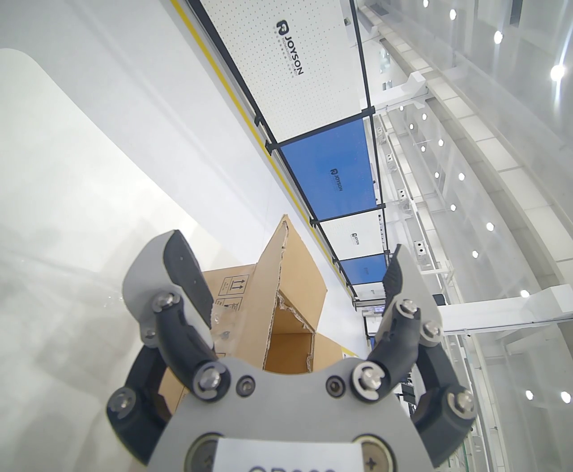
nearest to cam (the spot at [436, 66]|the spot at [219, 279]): the spot at [219, 279]
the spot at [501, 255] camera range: 6.51 m
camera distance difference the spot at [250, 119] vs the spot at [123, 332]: 1.82 m
